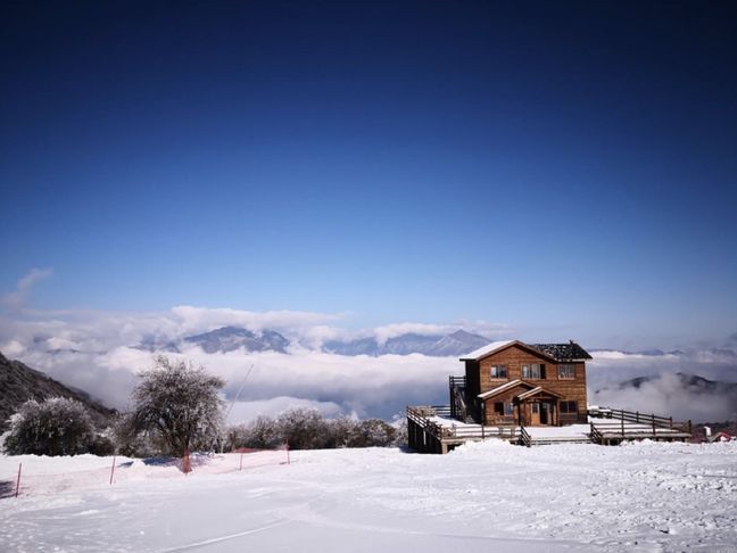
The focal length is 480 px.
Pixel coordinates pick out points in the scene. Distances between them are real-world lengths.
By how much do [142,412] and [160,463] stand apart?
3.97 m

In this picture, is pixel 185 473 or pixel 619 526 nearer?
pixel 619 526

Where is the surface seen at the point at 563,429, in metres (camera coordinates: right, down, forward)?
(17.02, 13.38, 41.61)

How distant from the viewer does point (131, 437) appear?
35.8 metres

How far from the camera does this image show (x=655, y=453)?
94.7 feet

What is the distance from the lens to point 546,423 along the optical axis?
4446cm

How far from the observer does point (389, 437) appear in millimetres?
72730

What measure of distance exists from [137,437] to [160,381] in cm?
522

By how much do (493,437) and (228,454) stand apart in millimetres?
21466

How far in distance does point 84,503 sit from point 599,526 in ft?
64.1

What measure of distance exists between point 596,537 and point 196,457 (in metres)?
30.9

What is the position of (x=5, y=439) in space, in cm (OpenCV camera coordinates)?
(-3848, 1732, 5052)

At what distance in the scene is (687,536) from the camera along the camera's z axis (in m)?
11.1

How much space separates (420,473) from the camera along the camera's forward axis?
24.6m

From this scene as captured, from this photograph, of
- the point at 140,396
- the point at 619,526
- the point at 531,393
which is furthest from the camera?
the point at 531,393

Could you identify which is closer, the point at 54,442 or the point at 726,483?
the point at 726,483

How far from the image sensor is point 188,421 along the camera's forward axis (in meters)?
36.2

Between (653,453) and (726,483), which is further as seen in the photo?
(653,453)

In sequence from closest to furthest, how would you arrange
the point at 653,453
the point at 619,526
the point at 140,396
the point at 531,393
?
the point at 619,526, the point at 653,453, the point at 140,396, the point at 531,393

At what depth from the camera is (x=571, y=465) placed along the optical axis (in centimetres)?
2521

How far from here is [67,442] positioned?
5246cm

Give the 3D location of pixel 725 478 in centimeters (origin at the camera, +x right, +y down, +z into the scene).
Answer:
(1361, 772, 1821)

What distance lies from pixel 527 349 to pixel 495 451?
15.7 meters
